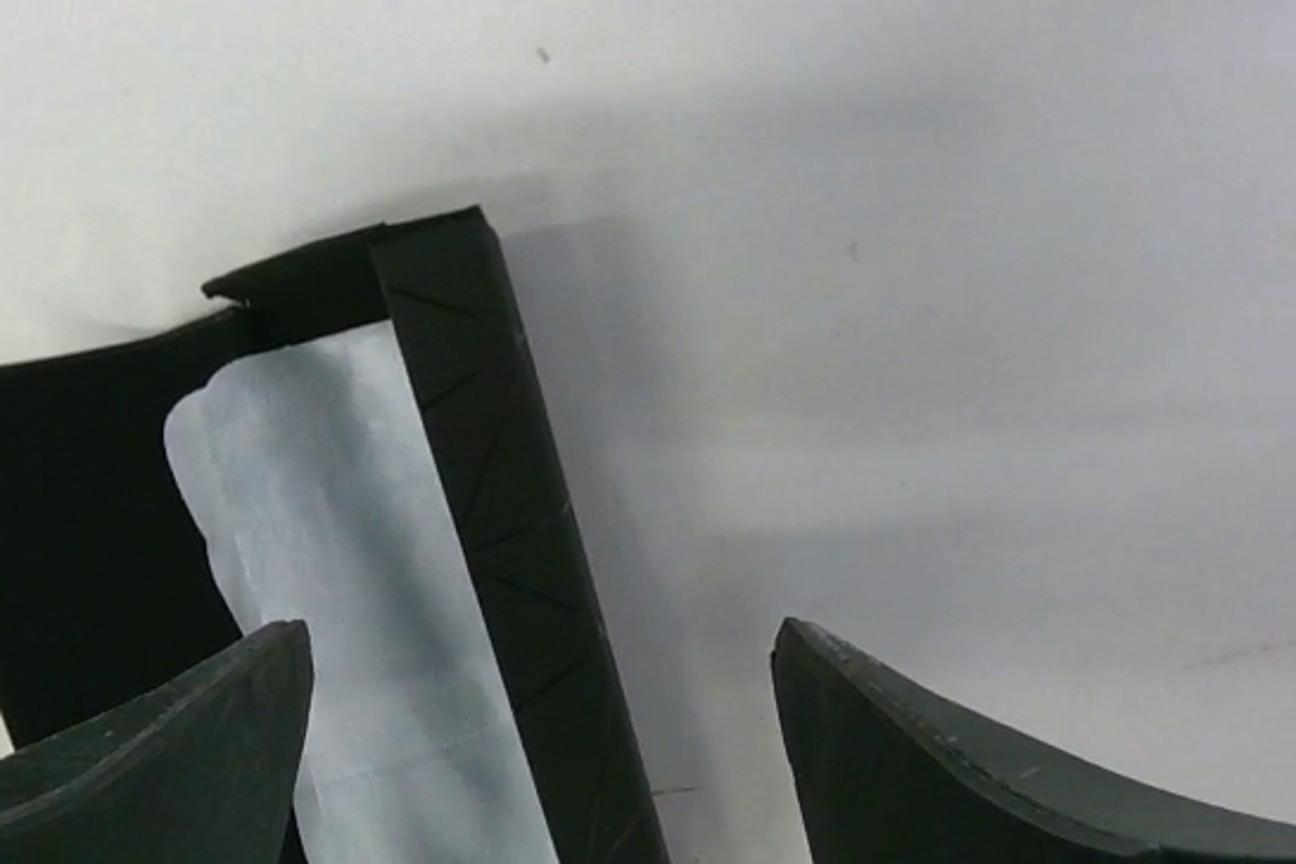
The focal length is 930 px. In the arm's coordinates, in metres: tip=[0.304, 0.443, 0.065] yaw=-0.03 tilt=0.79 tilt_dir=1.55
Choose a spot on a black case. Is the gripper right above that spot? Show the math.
Black case: at (70, 544)
Where the gripper would land: (542, 617)
Offset right in the picture ≈ -0.087 m
Offset up in the picture ≈ 0.013 m
Picture right, in the arm's axes = (cos(yaw), sin(yaw)) = (cos(-0.03), sin(-0.03)) = (1.000, -0.030)
Picture up, in the arm's axes = (-sin(yaw), cos(yaw)) = (0.030, 1.000)
Move = offset right × picture right + offset up × picture up = -0.087 × (1.000, -0.030) + 0.013 × (0.030, 1.000) = (-0.087, 0.016) m
New position = tip + move = (0.304, 0.443) + (-0.087, 0.016) = (0.217, 0.459) m
Distance to move = √((-0.087)² + 0.016²) = 0.088 m
Lined up (within 0.02 m)? 0.088 ≥ 0.02, so no
